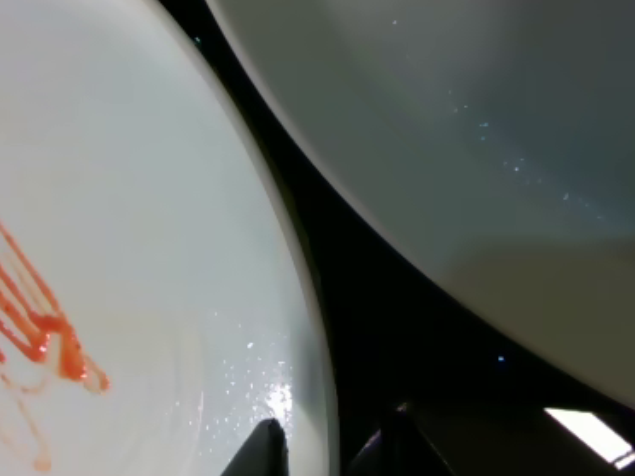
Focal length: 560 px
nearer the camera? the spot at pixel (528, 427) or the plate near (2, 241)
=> the spot at pixel (528, 427)
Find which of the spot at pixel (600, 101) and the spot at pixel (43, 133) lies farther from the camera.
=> the spot at pixel (43, 133)
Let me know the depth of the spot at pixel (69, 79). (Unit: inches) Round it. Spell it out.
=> four inches
